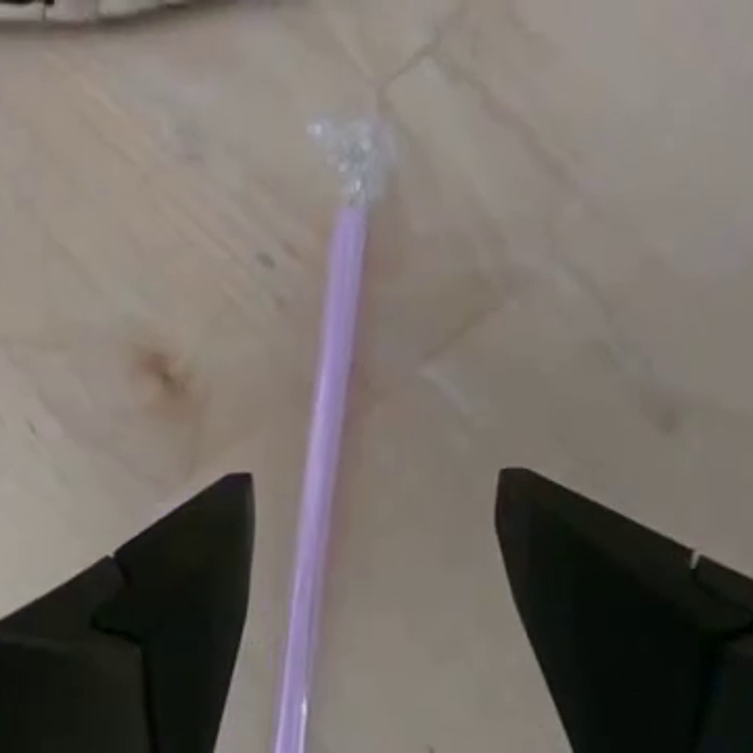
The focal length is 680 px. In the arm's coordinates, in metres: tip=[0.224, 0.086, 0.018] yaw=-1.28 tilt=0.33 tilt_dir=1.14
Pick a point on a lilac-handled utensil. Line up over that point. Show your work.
Lilac-handled utensil: pixel (331, 421)
Where the gripper would land: (394, 455)
Gap right in the picture: about -0.013 m
Gap up in the picture: about 0.007 m
Picture right, in the arm's axes = (cos(yaw), sin(yaw)) = (cos(-1.28), sin(-1.28)) = (0.287, -0.958)
Picture up, in the arm's axes = (-sin(yaw), cos(yaw)) = (0.958, 0.287)
Move = gap right * picture right + gap up * picture up = -0.013 * (0.287, -0.958) + 0.007 * (0.958, 0.287) = (0.003, 0.014) m
Goal = tip + move = (0.224, 0.086) + (0.003, 0.014) = (0.227, 0.100) m
Distance to move = sqrt(0.003^2 + 0.014^2) = 0.014 m
Lined up to begin with (within 0.02 m)? 0.014 < 0.02, so yes
